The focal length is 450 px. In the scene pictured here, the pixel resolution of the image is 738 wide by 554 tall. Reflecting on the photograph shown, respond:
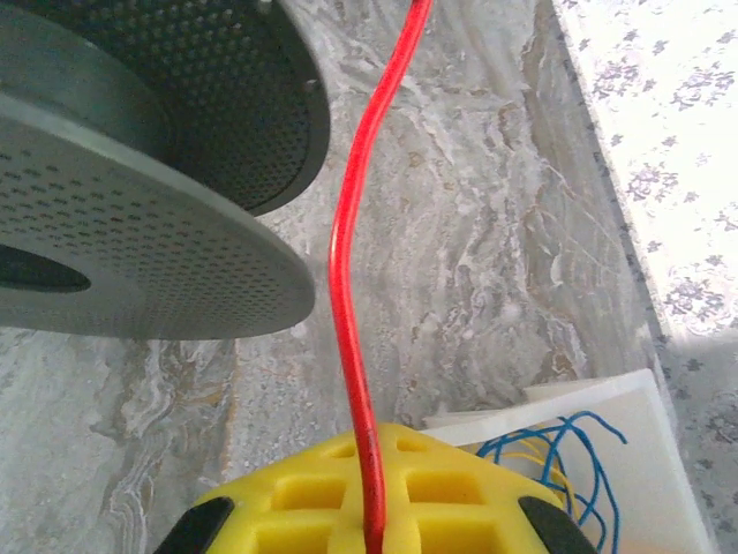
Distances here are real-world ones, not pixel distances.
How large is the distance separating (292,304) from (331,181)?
7.28 inches

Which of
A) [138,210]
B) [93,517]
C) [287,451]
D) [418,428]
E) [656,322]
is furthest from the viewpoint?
[656,322]

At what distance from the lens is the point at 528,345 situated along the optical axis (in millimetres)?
352

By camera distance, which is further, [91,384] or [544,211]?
[544,211]

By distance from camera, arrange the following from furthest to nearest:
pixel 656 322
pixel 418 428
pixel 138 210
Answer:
pixel 656 322
pixel 418 428
pixel 138 210

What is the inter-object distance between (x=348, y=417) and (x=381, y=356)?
0.146 ft

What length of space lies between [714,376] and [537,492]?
1.447ft

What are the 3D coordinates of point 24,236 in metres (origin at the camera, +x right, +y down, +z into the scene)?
(-0.077, -0.009, 0.099)

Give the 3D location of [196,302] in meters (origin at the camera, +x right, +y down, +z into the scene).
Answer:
(-0.057, 0.008, 0.147)

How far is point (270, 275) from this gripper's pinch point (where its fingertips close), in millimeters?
55

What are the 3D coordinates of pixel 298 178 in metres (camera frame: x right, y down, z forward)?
(-0.031, -0.042, 0.191)

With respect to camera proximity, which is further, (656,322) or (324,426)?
(656,322)

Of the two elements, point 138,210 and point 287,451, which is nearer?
point 138,210

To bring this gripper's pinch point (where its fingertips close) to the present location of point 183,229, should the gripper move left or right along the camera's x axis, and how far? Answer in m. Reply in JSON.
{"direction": "left", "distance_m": 0.041}

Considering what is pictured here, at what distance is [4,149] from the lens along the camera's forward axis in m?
0.070

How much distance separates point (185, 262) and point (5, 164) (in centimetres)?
4.5

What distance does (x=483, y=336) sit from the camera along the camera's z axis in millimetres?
336

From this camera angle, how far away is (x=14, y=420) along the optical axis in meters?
0.206

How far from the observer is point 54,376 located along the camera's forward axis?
21.7 cm

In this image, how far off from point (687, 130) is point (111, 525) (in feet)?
1.691

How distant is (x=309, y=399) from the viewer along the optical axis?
26.7 centimetres

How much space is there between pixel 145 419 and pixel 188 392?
2.4cm

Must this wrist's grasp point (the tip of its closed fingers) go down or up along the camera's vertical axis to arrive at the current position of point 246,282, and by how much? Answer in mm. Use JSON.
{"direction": "up", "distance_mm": 34}

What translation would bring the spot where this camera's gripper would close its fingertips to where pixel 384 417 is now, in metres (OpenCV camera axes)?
(0.008, 0.053, 0.191)

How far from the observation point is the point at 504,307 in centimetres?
35.2

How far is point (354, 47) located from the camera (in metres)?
0.360

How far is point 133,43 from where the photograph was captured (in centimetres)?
13.7
